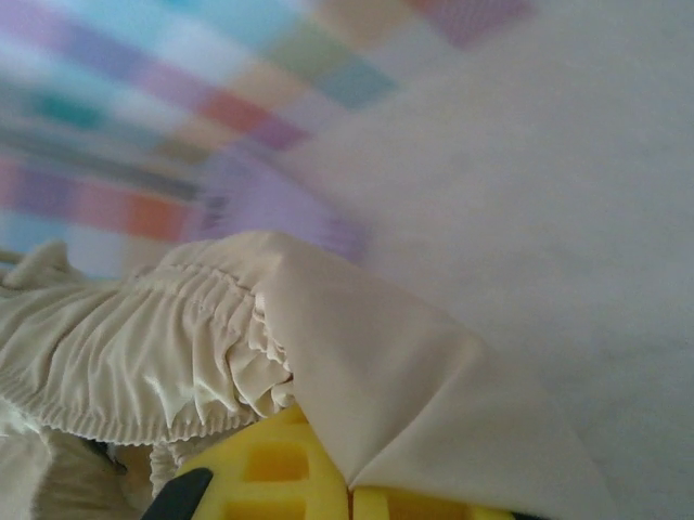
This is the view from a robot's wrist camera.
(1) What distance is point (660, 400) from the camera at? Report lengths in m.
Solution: 0.302
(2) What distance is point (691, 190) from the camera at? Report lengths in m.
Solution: 0.309
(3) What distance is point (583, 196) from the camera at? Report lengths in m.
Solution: 0.362
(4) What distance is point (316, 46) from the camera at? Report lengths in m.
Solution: 0.485
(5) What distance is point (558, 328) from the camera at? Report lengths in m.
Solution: 0.359
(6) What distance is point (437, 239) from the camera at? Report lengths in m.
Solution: 0.465
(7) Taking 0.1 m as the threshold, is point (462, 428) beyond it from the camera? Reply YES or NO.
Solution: NO
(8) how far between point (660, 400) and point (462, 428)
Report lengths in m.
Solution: 0.319
